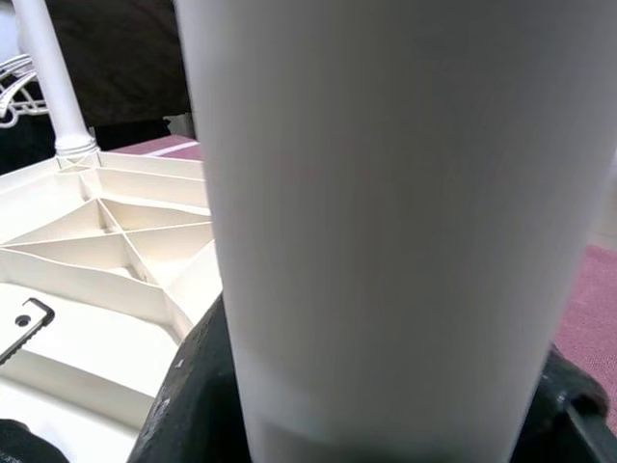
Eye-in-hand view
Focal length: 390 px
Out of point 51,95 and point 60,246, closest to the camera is point 60,246.
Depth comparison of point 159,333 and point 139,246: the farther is point 139,246.
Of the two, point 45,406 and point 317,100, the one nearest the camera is point 317,100.
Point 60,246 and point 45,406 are 13.6 centimeters apart.
